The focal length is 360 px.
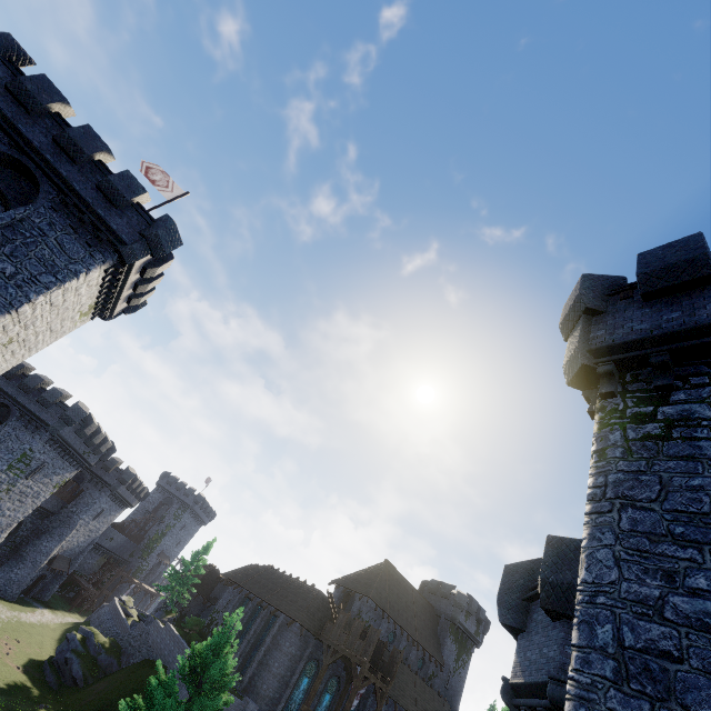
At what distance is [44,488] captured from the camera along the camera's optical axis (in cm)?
3716

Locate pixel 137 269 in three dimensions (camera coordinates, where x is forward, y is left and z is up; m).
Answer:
(20.14, 12.37, 4.88)

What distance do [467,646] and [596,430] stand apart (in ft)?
180

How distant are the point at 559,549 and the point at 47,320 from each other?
24616 mm

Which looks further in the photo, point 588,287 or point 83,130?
point 83,130

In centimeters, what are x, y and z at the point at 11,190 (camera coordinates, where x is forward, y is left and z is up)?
(1673, 1619, 777)

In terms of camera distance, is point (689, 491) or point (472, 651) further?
point (472, 651)

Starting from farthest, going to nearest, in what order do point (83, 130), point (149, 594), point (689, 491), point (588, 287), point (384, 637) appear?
1. point (149, 594)
2. point (384, 637)
3. point (83, 130)
4. point (588, 287)
5. point (689, 491)

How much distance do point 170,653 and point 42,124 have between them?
39721 mm

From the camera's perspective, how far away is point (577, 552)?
9.09 metres

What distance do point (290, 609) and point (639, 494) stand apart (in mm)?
35258

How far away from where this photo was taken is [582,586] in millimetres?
5738

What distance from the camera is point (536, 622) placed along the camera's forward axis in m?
10.1

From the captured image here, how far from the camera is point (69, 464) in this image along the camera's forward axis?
3850cm

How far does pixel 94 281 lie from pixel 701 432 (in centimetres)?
2399

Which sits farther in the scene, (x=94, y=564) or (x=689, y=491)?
(x=94, y=564)

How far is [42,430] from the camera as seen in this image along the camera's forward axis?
3334 centimetres

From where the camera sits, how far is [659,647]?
4.59m

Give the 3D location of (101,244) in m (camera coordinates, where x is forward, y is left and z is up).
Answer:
(17.62, 12.59, 5.48)

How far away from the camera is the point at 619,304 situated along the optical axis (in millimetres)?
9562

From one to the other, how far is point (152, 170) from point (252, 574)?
41.7 meters

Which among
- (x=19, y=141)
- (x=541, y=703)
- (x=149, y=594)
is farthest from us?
(x=149, y=594)

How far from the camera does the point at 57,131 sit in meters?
17.1
